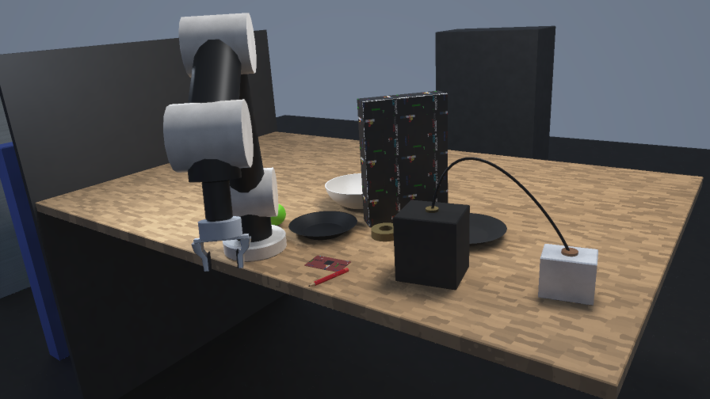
the surface at (x=304, y=195) compared to the plate at (x=322, y=225), nearer ... The plate at (x=322, y=225)
measured distance the box at (x=402, y=152) to the surface at (x=271, y=200) ... 0.3 m
the box at (x=402, y=152) depth from viewpoint ... 1.3 m
camera range to the pencil at (x=329, y=277) ... 1.1 m
Euclidean the surface at (x=67, y=396)–the plate at (x=322, y=225) ... 1.4 m
lens-to-surface at (x=324, y=238) distance ... 1.3 m
depth of the surface at (x=632, y=267) ... 1.1 m
